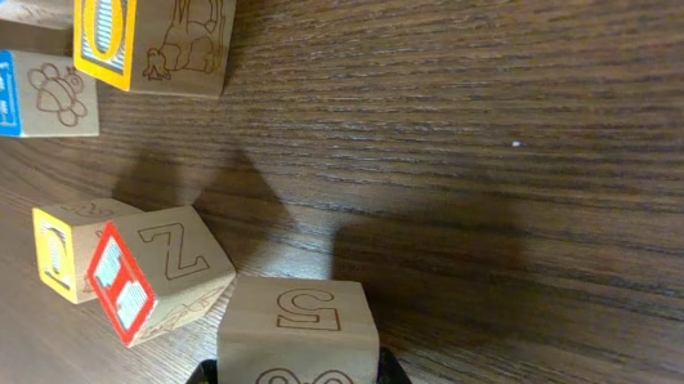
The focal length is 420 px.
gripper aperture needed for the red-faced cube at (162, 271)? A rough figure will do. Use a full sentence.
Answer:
A grasp on the red-faced cube at (162, 271) requires a jaw opening of about 4 cm.
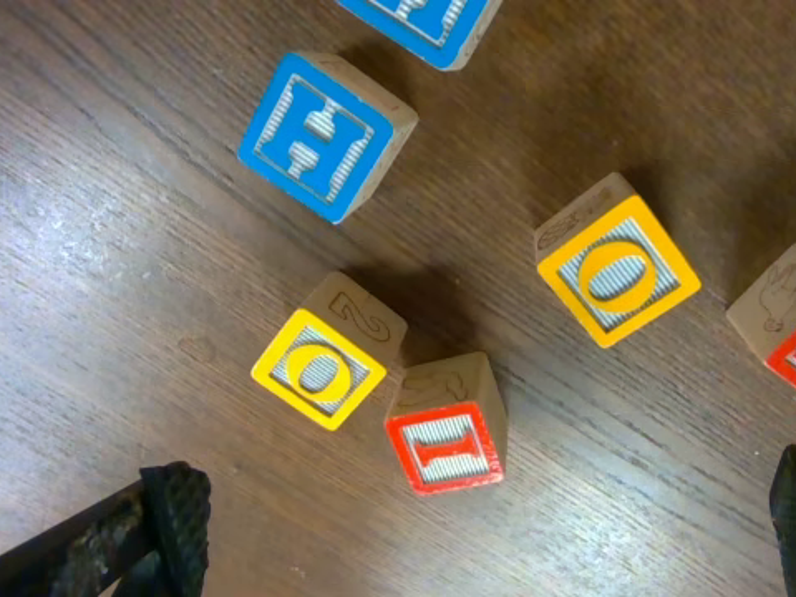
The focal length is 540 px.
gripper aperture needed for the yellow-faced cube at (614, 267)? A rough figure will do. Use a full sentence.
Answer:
A grasp on the yellow-faced cube at (614, 267) requires a jaw opening of about 3 cm.
